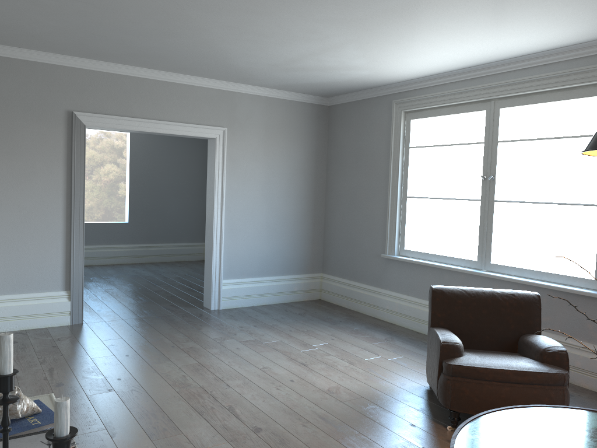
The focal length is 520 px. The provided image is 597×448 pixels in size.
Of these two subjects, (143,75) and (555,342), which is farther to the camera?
(143,75)

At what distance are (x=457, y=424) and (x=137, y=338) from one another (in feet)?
10.2

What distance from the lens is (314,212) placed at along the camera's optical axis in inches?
277

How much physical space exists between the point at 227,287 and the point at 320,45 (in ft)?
10.5

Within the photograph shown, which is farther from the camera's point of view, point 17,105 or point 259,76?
point 259,76

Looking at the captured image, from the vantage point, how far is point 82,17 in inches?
155

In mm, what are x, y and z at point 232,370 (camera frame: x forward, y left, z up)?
(4228, 536, -1222)

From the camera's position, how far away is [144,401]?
3551 mm

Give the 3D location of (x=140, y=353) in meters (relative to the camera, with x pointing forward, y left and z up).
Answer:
(4.57, 1.39, -1.17)

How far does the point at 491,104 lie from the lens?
195 inches

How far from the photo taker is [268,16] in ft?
12.3

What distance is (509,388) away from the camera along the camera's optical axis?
3.14 metres

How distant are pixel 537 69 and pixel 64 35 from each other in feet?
13.5

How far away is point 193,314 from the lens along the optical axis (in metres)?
6.04

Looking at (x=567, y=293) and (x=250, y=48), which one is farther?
(x=250, y=48)

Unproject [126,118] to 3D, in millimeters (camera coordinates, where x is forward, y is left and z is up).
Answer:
(5542, 1841, 1092)

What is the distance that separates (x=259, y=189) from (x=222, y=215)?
62 cm

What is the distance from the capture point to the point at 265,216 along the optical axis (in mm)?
6615

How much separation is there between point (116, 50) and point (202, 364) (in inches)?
118

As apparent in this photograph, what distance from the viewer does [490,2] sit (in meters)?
3.32

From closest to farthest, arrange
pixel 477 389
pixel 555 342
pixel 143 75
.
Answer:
pixel 477 389, pixel 555 342, pixel 143 75

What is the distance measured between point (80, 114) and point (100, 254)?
4625 millimetres

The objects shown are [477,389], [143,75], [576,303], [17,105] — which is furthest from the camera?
[143,75]
